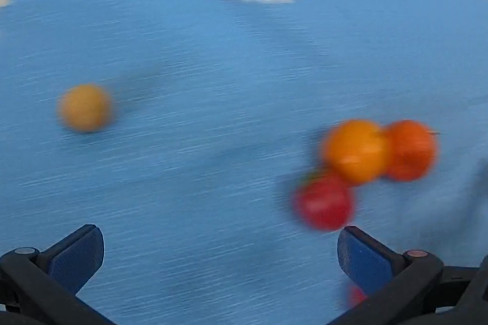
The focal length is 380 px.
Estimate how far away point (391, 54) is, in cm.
25.5
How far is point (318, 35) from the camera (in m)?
0.250
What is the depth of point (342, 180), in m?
0.187
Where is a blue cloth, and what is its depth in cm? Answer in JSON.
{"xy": [208, 196], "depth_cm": 19.0}
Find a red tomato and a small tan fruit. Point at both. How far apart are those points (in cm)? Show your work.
Red tomato: at (323, 201), depth: about 18.2 cm
Small tan fruit: at (85, 108), depth: about 18.4 cm
Gap in the image plane: about 12.9 cm
Depth gap = 18.4 - 18.2 = 0.2 cm
Distance = sqrt(gap in the image plane^2 + depth gap^2) = sqrt(12.9^2 + 0.2^2) = 12.9 cm
